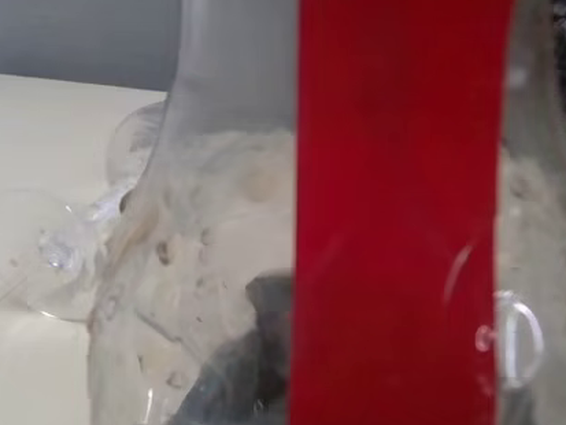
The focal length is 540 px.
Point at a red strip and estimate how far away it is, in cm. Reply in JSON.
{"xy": [402, 36], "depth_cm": 5.9}
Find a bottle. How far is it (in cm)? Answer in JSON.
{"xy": [240, 306], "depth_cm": 9.3}
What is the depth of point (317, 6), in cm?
6.0
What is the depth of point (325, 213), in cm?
6.0
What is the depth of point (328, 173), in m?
0.06
